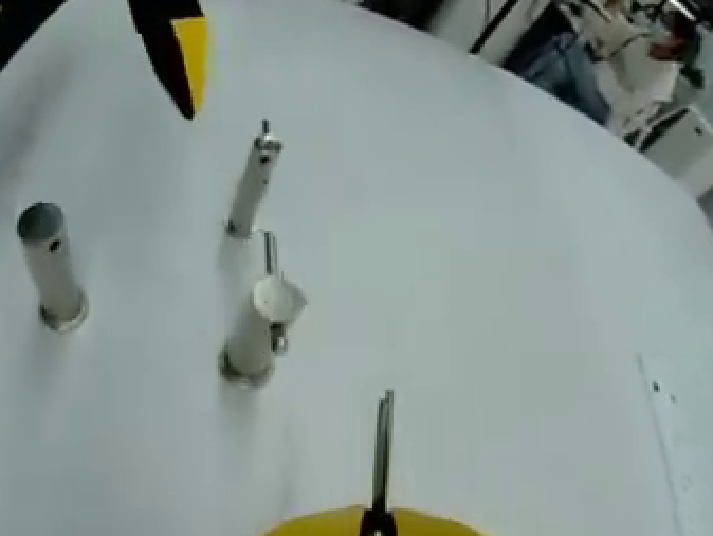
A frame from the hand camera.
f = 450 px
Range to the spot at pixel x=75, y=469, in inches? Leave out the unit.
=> 5.7
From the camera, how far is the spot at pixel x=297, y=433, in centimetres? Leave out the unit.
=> 19.7
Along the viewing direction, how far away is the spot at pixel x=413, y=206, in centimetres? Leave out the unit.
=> 32.2
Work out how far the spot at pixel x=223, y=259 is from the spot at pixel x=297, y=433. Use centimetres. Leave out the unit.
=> 9.9
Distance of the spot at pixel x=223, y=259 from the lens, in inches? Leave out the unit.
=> 9.2
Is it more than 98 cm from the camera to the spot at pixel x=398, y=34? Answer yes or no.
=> No
